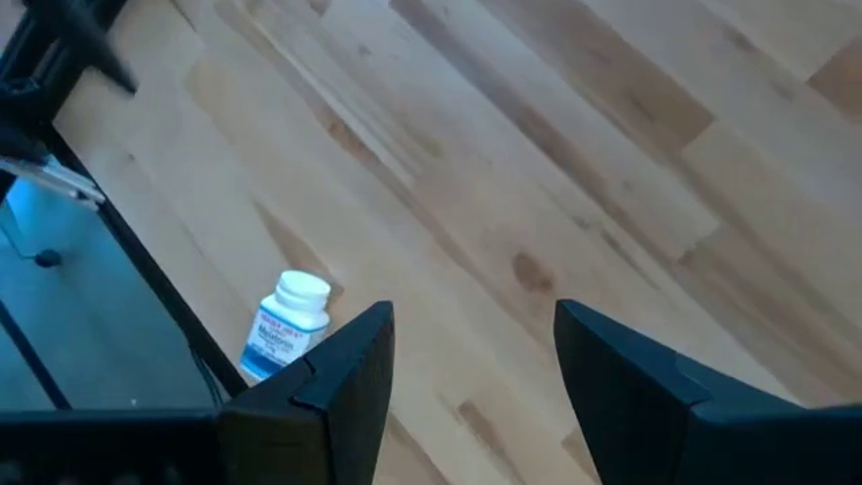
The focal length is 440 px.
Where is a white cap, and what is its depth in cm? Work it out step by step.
Location: (303, 290)
Edges: (277, 283), (326, 299)
Size in the image = √((326 − 277)² + (299 − 283)²) = 52 px
Real size ≈ 3.8 cm
Distance from the camera = focal length × real size ÷ size in the image = 440 × 3.8 ÷ 52 = 32.2 cm
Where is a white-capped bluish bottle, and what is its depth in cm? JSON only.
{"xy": [291, 318], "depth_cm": 32.3}
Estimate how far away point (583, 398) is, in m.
0.090
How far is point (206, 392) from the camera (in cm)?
39.2
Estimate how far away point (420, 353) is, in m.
0.332
